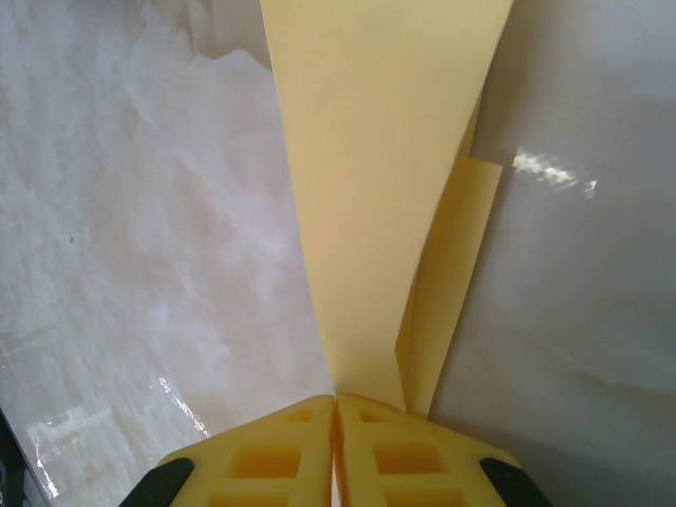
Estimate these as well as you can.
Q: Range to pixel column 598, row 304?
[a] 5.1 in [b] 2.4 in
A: [b] 2.4 in
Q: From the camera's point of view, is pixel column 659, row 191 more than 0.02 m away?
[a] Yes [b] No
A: [a] Yes
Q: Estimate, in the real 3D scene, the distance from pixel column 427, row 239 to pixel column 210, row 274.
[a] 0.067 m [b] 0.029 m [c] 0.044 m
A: [a] 0.067 m
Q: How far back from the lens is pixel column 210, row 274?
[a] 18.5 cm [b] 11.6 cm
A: [b] 11.6 cm
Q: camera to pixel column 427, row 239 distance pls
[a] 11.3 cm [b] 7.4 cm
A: [b] 7.4 cm
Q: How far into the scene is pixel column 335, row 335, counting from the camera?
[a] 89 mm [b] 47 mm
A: [a] 89 mm
